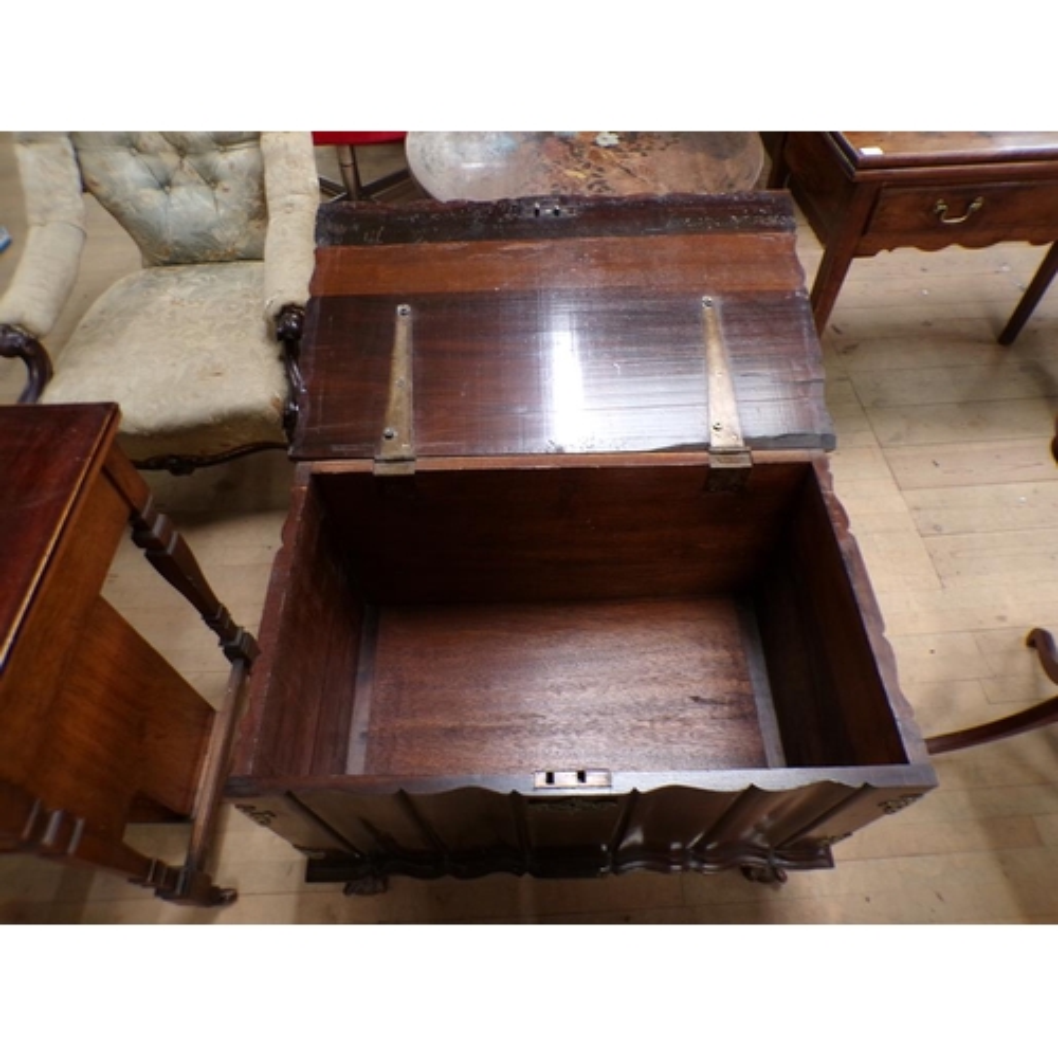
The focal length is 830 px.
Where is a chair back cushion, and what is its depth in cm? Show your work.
Pixel: (180, 191)
Edges: (77, 157), (267, 223)
Apparent size = √((267 − 77)² + (223 − 157)²) = 201 px
Actual size ≈ 48.3 cm
Depth = focal length × actual size / apparent size = 830 × 48.3 / 201 = 199.4 cm
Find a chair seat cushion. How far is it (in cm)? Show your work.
Pixel: (180, 360)
Edges: (62, 350), (284, 371)
Apparent size = √((284 − 62)² + (371 − 350)²) = 223 px
Actual size ≈ 48.5 cm
Depth = focal length × actual size / apparent size = 830 × 48.5 / 223 = 180.5 cm
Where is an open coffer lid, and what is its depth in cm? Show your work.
Pixel: (559, 329)
Edges: (305, 337), (813, 329)
Apparent size = √((813 − 305)² + (337 − 329)²) = 508 px
Actual size ≈ 86.8 cm
Depth = focal length × actual size / apparent size = 830 × 86.8 / 508 = 141.8 cm
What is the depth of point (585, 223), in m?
1.50
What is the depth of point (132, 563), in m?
2.11
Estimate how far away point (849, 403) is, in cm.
233.8
